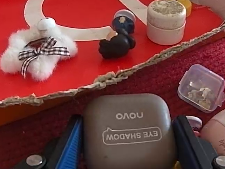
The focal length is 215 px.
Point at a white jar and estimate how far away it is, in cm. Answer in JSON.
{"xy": [166, 24], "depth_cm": 17.7}
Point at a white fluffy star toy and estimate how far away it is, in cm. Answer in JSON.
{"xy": [39, 50], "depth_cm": 14.8}
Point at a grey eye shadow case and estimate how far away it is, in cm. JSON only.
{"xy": [128, 138], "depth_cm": 10.1}
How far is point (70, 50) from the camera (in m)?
0.163
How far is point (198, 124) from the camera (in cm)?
13.3
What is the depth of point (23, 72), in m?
0.141
